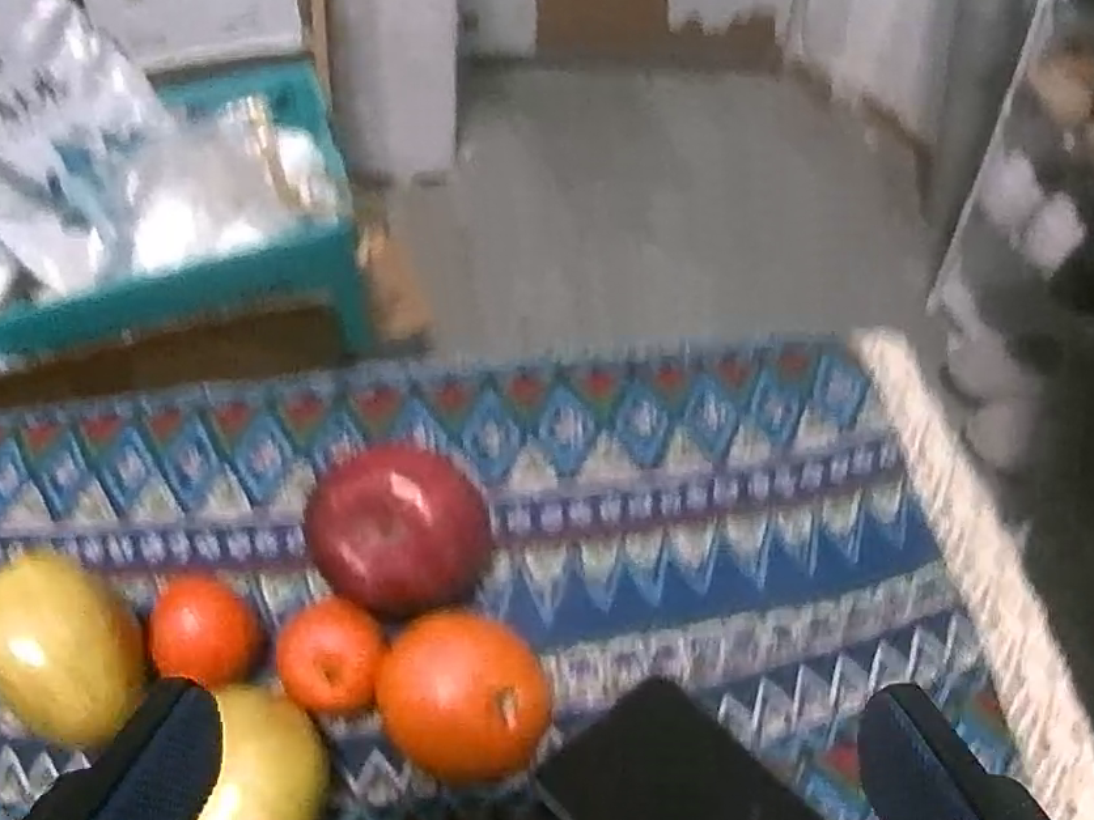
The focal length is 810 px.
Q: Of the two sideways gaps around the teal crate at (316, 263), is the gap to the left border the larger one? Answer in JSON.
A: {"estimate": "no"}
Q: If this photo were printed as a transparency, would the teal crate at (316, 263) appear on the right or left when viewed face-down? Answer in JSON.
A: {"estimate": "right"}
